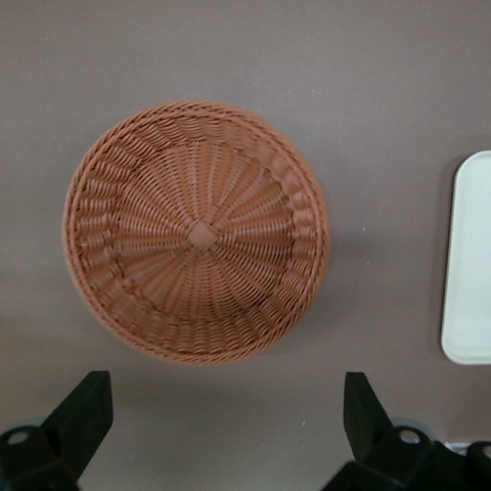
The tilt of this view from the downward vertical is 11°.
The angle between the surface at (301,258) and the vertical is 29°.
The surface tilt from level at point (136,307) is 56°.
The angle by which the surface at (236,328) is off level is 60°.
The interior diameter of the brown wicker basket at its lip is 274 millimetres.
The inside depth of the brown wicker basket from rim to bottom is 48 millimetres.
